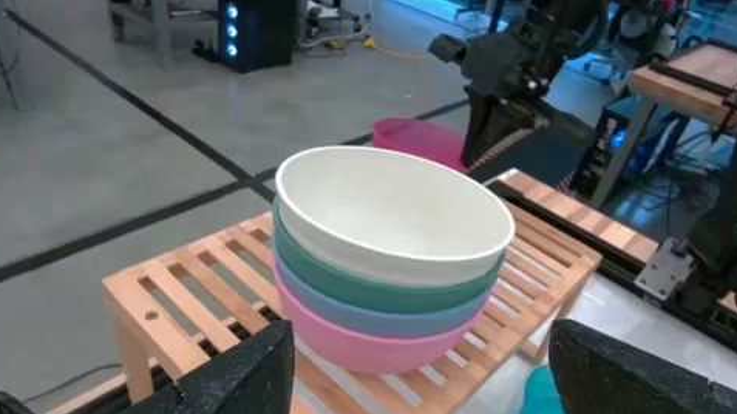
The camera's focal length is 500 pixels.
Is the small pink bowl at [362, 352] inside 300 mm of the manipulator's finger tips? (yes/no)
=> Yes
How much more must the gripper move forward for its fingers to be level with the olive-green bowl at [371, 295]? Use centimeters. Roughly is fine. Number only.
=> 15
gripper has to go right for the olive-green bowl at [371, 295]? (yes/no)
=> No
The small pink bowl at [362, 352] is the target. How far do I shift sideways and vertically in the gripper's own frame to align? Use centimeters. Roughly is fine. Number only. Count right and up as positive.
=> -2, -10
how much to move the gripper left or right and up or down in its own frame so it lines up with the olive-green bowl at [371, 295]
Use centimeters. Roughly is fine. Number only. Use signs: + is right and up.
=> -1, -6
